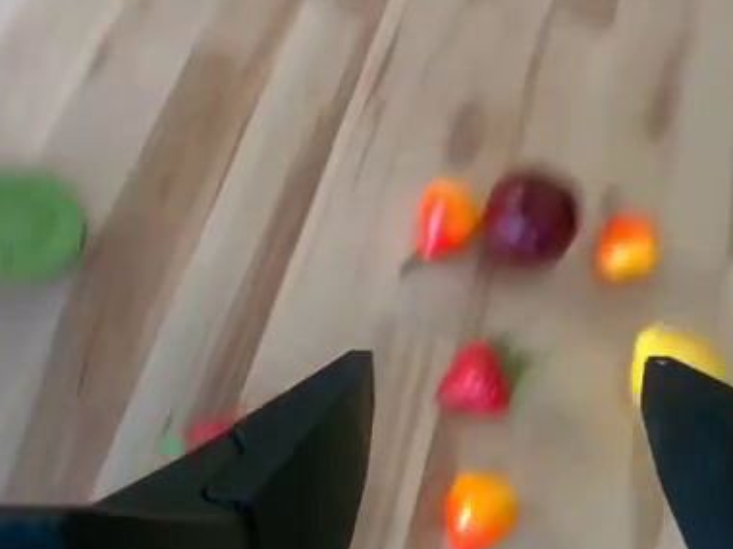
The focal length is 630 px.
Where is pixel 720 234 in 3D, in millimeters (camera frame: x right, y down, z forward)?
(196, -23, 322)

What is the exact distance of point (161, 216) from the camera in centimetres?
31.5

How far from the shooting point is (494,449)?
283mm

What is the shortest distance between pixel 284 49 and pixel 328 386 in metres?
0.295

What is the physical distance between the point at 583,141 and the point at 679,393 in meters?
0.281

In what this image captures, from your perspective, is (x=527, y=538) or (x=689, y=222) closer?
(x=527, y=538)

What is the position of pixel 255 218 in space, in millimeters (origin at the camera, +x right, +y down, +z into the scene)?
(-53, -27, 316)

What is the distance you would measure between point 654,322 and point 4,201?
30.1cm

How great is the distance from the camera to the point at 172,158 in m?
0.325

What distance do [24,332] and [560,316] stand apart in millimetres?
246

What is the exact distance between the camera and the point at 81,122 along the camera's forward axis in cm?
33.0

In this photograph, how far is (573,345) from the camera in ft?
0.982

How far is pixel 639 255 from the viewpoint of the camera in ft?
0.945

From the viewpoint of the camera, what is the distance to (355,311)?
0.302 m

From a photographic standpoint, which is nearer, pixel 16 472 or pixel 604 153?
pixel 16 472

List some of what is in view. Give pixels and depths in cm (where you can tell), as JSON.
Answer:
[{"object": "strawberry", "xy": [477, 378], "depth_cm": 26.4}, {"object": "small orange fruit", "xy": [479, 505], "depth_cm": 25.0}, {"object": "lemon", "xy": [656, 343]}, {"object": "maroon fruit", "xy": [529, 214], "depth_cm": 27.8}]

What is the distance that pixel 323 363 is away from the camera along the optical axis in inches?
11.55
